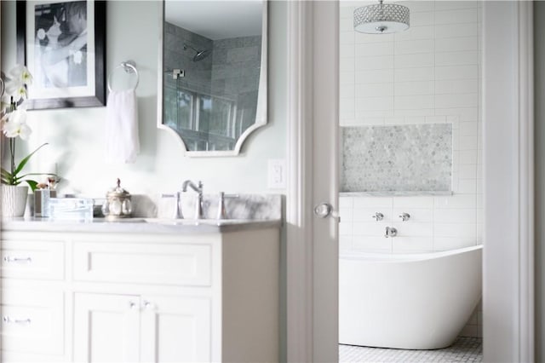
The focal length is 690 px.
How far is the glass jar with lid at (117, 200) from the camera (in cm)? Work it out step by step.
Opposite edges: (118, 177), (117, 218)
Actual size: about 16.8 cm
Apparent size = sqrt((118 - 117)^2 + (218 - 177)^2) = 41 px
Depth = focal length * actual size / apparent size = 690 * 16.8 / 41 = 282.7 cm
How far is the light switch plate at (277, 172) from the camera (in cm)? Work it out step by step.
Opposite edges: (277, 158), (276, 189)
Actual size: about 12.2 cm
Apparent size = sqrt((277 - 276)^2 + (189 - 158)^2) = 31 px
Depth = focal length * actual size / apparent size = 690 * 12.2 / 31 = 271.5 cm
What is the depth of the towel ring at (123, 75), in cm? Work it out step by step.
Opposite edges: (107, 80), (139, 80)
Actual size: about 13.7 cm
Apparent size = 139 - 107 = 32 px
Depth = focal length * actual size / apparent size = 690 * 13.7 / 32 = 295.4 cm
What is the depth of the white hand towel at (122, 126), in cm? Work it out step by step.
Opposite edges: (120, 90), (123, 163)
Actual size: about 30.2 cm
Apparent size = sqrt((123 - 120)^2 + (163 - 90)^2) = 73 px
Depth = focal length * actual size / apparent size = 690 * 30.2 / 73 = 285.5 cm
